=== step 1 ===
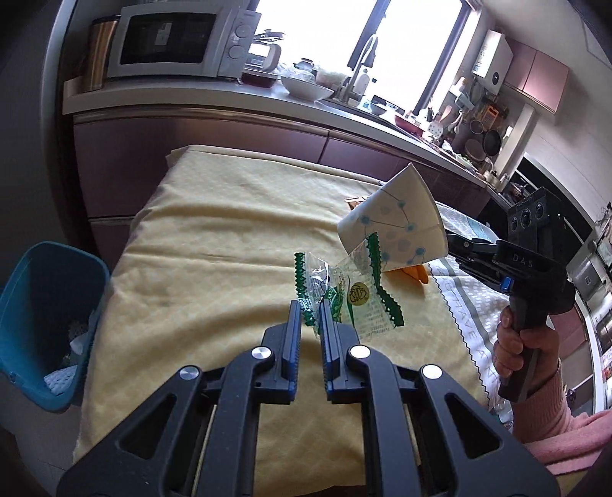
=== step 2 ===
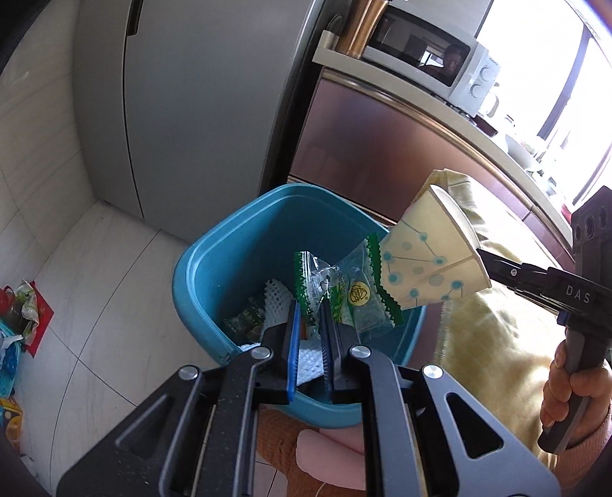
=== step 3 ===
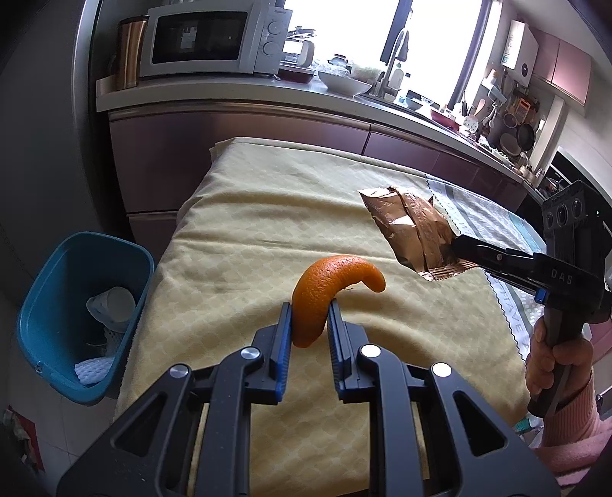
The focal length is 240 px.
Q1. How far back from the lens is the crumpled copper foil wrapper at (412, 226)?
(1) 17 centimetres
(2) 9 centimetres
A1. 1

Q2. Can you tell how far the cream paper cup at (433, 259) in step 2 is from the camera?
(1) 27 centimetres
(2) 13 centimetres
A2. 2

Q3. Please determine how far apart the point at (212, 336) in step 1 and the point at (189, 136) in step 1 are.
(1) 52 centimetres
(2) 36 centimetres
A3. 1

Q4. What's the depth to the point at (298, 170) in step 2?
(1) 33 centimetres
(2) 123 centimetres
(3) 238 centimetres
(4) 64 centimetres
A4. 4

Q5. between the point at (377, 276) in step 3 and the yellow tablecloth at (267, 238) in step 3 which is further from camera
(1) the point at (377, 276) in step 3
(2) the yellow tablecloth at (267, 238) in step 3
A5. 2

